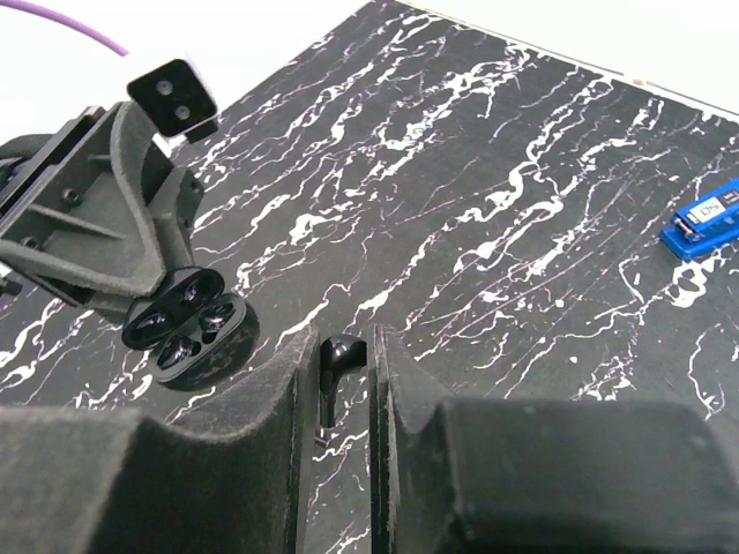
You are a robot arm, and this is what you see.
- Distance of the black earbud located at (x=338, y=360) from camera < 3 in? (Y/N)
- N
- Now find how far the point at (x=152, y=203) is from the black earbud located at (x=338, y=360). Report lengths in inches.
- About 7.1 in, straight-line.
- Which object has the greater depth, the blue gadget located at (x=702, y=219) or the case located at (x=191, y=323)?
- The blue gadget, I'd say.
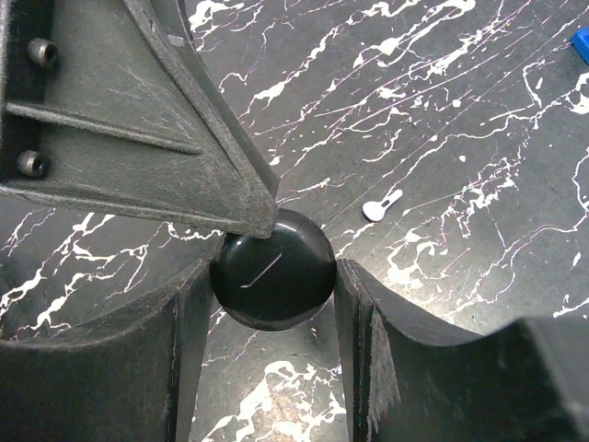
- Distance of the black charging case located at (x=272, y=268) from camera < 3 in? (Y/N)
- N
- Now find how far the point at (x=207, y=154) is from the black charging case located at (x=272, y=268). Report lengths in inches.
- About 1.8 in, straight-line.
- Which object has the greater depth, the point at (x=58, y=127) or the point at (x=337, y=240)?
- The point at (x=337, y=240), I'd say.
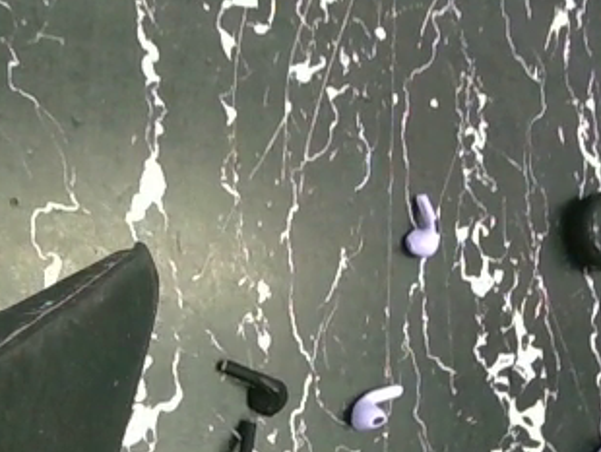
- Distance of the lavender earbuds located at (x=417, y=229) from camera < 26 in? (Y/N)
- Y
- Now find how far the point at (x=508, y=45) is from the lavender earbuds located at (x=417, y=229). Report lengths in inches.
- About 5.6 in, straight-line.
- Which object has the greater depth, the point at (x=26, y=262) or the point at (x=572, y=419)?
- The point at (x=572, y=419), I'd say.
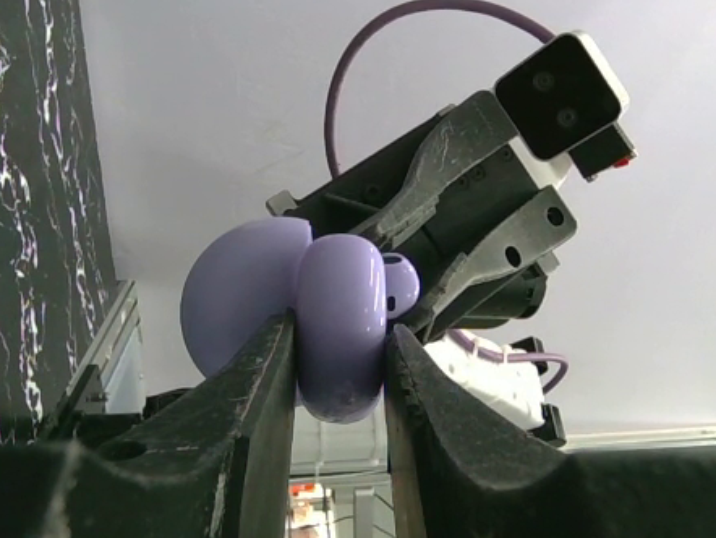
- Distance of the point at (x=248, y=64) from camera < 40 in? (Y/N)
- Y
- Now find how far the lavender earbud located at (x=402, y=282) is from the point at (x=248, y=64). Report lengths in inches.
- About 24.9 in, straight-line.
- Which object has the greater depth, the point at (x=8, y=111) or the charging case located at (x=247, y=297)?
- The point at (x=8, y=111), I'd say.
